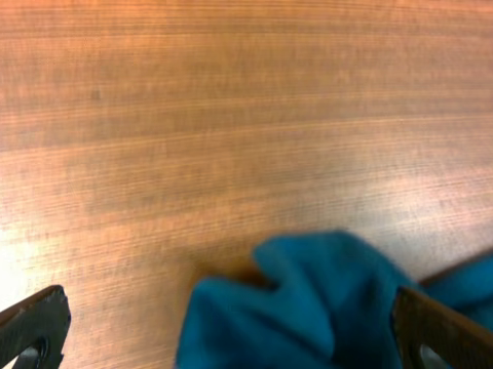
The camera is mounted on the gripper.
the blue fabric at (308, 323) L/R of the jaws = Right.
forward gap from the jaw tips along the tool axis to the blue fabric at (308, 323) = 2.3 inches.
